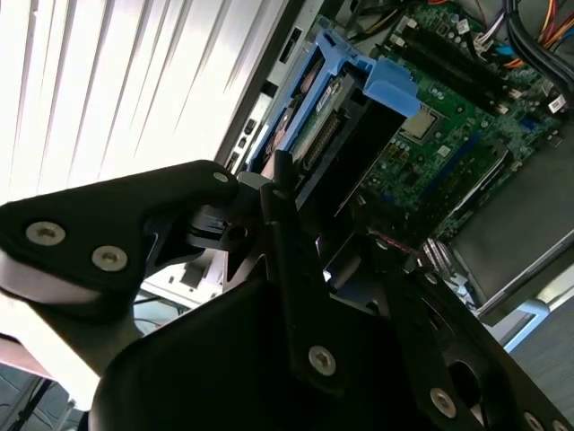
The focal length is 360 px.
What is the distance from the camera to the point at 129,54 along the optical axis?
1.419ft

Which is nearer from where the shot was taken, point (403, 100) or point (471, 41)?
point (403, 100)

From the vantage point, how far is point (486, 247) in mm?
460

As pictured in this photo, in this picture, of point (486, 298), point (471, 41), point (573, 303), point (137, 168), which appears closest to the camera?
point (471, 41)

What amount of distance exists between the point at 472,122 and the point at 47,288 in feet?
1.580

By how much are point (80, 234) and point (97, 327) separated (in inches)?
0.72

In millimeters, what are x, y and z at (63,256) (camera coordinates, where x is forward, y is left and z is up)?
(64, 41, -8)

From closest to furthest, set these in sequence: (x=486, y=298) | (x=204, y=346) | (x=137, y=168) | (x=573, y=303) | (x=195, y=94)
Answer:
1. (x=204, y=346)
2. (x=486, y=298)
3. (x=195, y=94)
4. (x=137, y=168)
5. (x=573, y=303)

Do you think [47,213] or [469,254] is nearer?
[47,213]

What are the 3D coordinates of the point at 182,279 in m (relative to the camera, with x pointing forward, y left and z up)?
(0.575, 0.168, -0.107)

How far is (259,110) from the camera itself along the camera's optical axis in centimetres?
29.4

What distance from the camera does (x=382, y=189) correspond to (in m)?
0.495

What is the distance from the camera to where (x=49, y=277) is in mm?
62

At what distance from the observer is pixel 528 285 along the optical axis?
0.372 m

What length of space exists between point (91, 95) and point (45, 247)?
1.564 ft

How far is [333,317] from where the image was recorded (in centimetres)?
7.7

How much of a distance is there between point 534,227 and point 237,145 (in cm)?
34.8

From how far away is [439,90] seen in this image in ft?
1.379

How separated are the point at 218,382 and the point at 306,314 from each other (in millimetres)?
22

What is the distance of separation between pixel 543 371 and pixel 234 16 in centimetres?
258.3

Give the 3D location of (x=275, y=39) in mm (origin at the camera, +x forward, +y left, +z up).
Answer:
(263, 8, 130)

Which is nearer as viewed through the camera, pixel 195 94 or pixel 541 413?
pixel 541 413

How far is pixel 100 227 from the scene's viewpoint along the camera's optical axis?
74 millimetres
